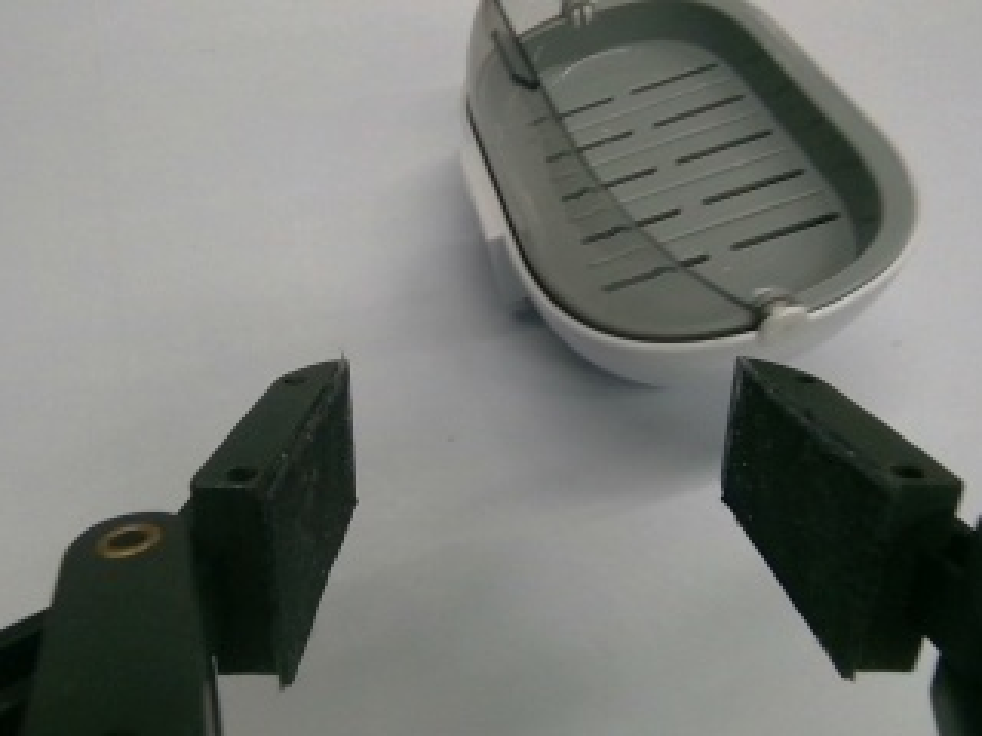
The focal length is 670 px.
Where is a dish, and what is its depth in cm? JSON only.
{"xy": [692, 185], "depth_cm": 16.9}
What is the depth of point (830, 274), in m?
0.143
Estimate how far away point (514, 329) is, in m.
0.186
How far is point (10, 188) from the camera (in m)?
0.208
